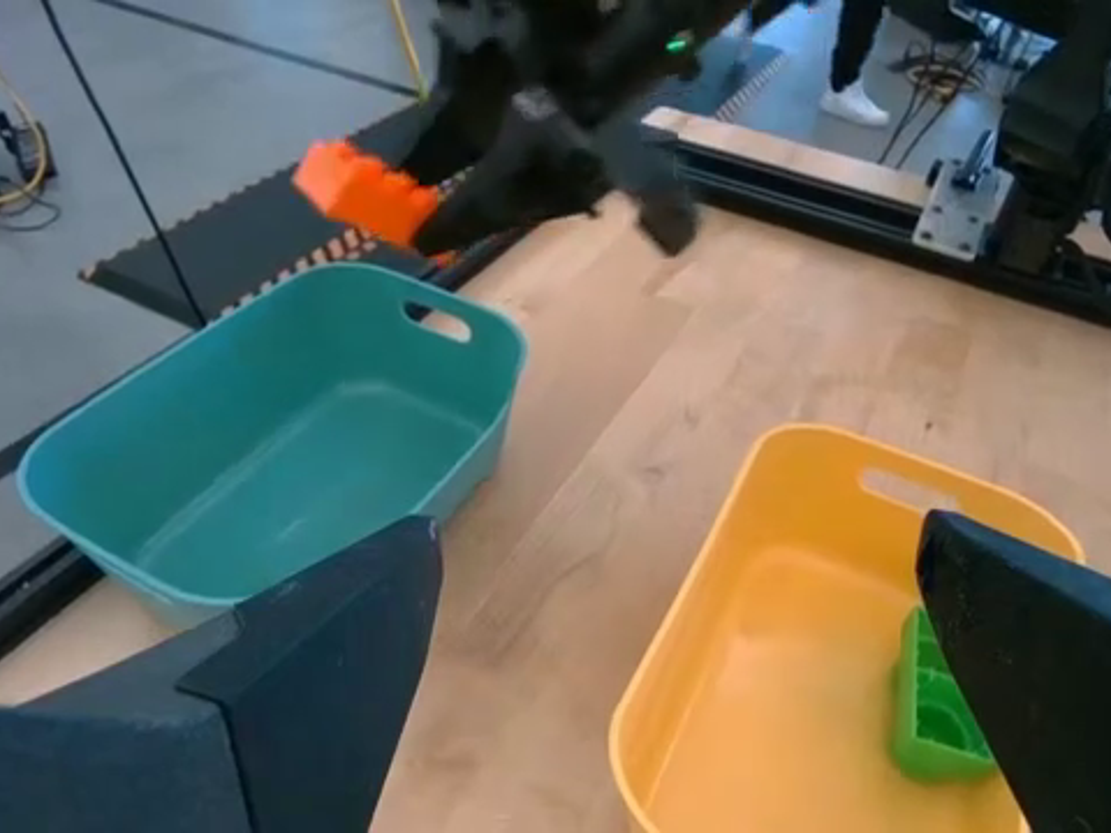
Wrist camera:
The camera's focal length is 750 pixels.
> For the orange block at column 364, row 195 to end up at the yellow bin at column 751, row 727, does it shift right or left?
right
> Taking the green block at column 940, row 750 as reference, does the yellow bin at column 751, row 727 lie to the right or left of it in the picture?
left
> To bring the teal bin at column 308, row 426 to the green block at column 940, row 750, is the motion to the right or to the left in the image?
right
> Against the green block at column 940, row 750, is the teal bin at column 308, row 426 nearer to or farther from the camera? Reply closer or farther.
farther
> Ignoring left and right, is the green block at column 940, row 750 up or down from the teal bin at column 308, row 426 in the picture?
down
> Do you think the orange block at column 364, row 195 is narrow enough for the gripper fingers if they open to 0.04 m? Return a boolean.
true
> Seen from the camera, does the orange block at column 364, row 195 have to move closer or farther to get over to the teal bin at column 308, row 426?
farther
